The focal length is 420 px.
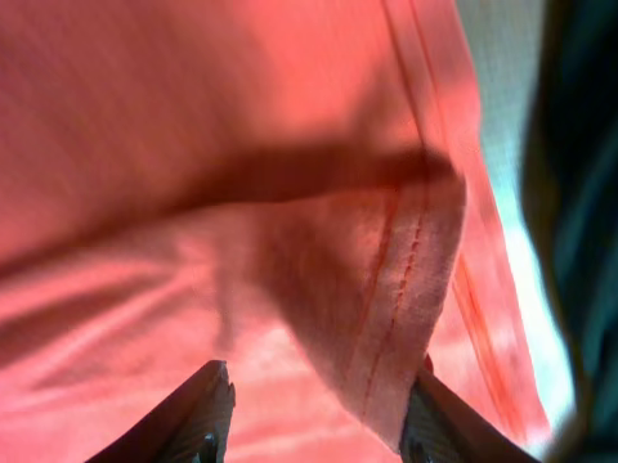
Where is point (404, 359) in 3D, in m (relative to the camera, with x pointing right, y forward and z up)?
(0.025, 0.108, -0.033)

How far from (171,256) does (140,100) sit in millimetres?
43

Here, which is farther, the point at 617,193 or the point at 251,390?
the point at 251,390

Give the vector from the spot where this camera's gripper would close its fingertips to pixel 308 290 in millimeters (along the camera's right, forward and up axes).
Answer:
(-1, 22, 18)

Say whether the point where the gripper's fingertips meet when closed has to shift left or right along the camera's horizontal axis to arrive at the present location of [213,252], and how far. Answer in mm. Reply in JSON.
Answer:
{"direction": "left", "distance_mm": 28}

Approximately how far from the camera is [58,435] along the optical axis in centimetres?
15.6

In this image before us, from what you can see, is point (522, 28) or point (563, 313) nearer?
point (522, 28)

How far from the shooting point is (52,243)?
0.121m

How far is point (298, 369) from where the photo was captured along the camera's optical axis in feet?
0.459

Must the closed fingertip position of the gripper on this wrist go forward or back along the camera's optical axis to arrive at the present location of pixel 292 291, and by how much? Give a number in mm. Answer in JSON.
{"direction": "forward", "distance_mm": 24}

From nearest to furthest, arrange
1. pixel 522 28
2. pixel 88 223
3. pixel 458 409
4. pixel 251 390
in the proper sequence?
1. pixel 458 409
2. pixel 522 28
3. pixel 88 223
4. pixel 251 390

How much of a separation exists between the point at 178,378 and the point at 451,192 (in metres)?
0.106

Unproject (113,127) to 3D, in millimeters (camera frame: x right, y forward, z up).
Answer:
(-49, 105, 26)

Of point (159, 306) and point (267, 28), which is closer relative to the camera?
point (267, 28)

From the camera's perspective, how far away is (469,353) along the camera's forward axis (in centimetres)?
13.7

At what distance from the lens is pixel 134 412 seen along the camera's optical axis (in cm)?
14.9

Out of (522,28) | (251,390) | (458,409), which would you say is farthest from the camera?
(251,390)

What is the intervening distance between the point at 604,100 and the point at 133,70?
0.354ft

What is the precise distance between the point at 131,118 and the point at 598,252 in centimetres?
12.1

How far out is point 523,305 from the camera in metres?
0.128

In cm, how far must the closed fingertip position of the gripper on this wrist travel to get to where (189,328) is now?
5.2

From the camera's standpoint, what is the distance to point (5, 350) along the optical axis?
5.20 inches

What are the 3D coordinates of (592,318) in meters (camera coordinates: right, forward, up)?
(0.078, 0.113, -0.024)

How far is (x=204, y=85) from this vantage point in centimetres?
10.0

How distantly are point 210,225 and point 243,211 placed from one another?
11 mm

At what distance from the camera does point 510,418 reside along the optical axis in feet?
0.497

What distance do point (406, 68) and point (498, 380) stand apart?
10.8 cm
